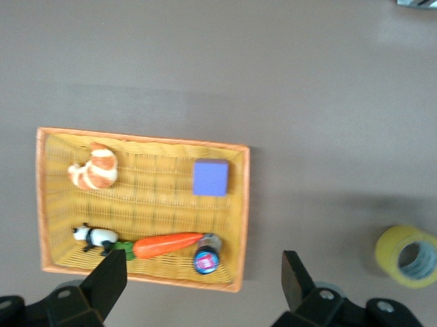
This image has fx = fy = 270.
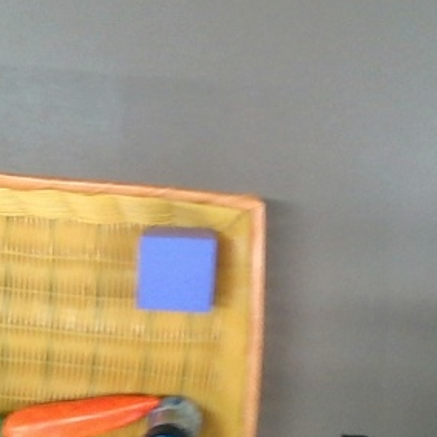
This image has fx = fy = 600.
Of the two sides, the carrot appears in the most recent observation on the left.
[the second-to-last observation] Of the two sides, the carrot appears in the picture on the left.
